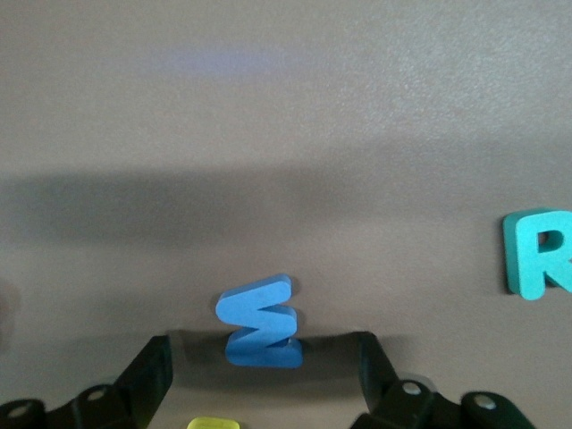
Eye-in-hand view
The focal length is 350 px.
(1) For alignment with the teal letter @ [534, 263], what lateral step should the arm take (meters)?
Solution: 0.104 right
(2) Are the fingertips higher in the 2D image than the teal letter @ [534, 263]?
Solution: no
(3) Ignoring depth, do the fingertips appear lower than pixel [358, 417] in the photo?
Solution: no
